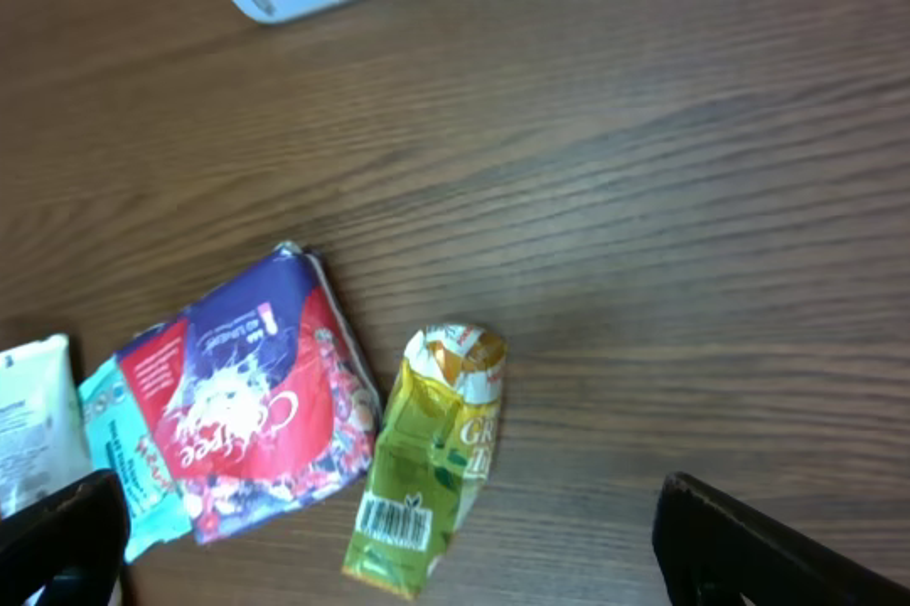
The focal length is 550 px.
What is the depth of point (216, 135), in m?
0.351
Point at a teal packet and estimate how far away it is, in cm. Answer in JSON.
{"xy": [125, 453], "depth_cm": 33.3}
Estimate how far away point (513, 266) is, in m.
0.296
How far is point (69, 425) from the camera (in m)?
0.364
